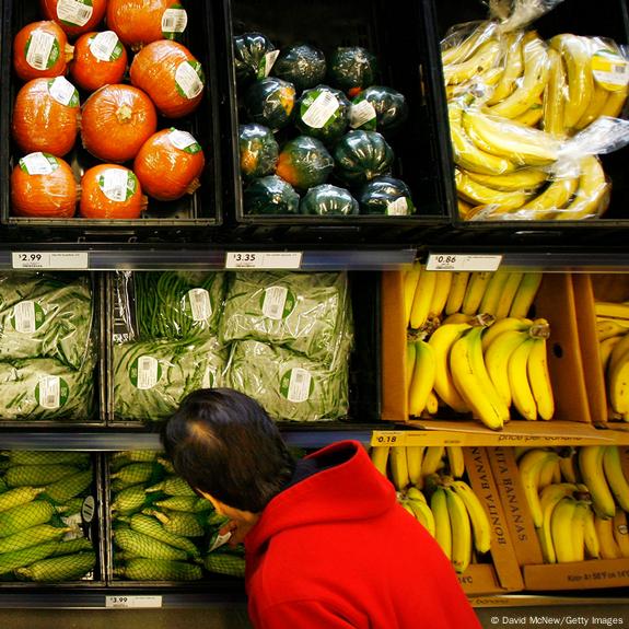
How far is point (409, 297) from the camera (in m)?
2.059
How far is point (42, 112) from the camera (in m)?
1.670
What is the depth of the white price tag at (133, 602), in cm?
194.4
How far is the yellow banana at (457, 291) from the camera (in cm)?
213.9
